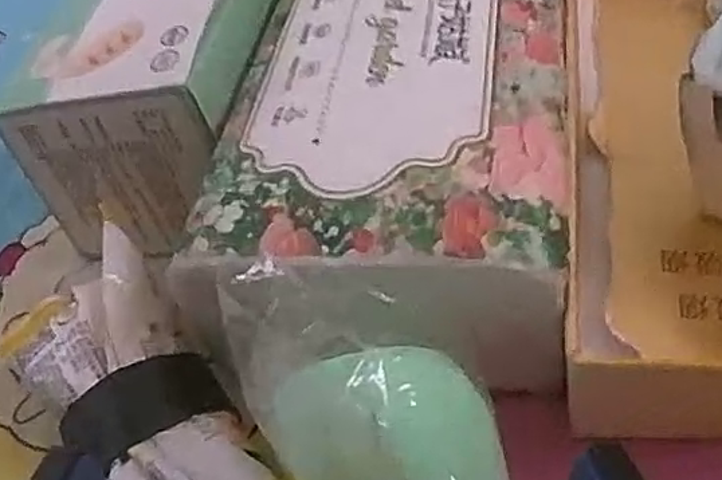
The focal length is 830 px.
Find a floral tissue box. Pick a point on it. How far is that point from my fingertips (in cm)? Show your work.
Where the fingertips would meet: pixel (349, 462), depth ≈ 12.9 cm
Floral tissue box: pixel (392, 142), depth ≈ 17.5 cm
Ahead = object depth - fingertip depth = 17.5 - 12.9 = 4.6 cm
Right of the fingertips ≈ 0.9 cm
Down from the fingertips ≈ -5.6 cm
Total distance = sqrt(ahead^2 + right^2 + down^2) = sqrt(4.6^2 + 0.9^2 + (-5.6)^2) = 7.3 cm
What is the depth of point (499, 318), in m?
0.166
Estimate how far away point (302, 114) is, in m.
0.188
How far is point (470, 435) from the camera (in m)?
0.151
